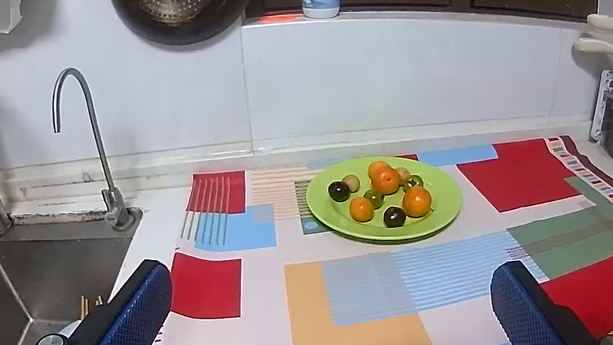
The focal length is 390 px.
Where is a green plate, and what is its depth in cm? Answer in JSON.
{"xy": [440, 223], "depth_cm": 45.9}
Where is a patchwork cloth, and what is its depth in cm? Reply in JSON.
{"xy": [360, 330], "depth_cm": 33.5}
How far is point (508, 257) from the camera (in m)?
0.413
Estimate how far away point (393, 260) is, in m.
0.426
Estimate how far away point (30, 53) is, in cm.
46.6
